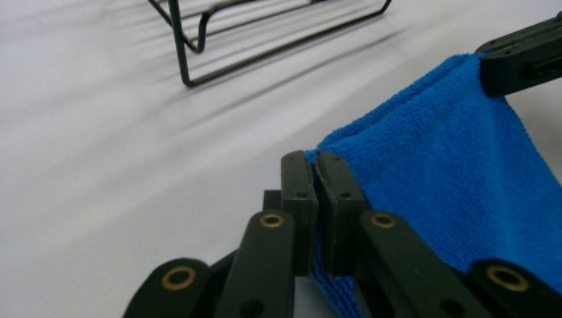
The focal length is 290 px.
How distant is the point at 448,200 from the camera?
133mm

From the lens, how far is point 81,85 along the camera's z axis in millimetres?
161

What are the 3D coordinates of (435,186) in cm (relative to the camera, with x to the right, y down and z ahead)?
(7.3, 1.3, 13.6)

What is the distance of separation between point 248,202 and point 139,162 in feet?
0.192

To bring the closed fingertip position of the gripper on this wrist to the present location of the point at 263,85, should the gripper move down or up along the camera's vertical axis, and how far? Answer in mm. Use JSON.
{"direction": "up", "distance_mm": 56}

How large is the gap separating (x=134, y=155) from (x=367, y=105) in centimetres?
14.7

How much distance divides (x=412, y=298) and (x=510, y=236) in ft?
0.408

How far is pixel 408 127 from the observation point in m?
0.136

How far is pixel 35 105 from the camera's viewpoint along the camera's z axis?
0.491 feet

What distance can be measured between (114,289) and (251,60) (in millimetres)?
152

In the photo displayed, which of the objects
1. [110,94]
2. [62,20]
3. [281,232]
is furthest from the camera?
[62,20]

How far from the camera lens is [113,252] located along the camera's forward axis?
0.399ft

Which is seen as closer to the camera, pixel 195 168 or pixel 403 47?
pixel 195 168

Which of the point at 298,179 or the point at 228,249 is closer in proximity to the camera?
the point at 298,179

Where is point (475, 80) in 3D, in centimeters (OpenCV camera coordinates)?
(11.2, -4.6, 16.5)

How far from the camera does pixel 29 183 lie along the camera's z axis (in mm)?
130

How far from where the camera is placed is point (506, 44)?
16.6 cm

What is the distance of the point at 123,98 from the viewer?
16.2 centimetres

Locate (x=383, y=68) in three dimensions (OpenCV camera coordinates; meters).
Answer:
(0.079, -0.070, 0.221)

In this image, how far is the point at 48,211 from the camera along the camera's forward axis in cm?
12.5

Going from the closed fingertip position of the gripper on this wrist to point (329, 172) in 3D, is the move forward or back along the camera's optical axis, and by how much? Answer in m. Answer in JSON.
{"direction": "back", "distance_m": 0.022}

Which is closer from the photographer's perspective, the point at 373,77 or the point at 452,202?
the point at 452,202

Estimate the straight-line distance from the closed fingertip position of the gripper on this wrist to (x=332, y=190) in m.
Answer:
0.031

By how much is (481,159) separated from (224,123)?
139 millimetres

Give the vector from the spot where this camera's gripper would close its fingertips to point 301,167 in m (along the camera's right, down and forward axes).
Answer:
(-0.003, -0.005, -0.017)

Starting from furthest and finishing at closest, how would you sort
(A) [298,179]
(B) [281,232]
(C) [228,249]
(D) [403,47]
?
(D) [403,47] → (C) [228,249] → (A) [298,179] → (B) [281,232]

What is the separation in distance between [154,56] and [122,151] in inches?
2.85
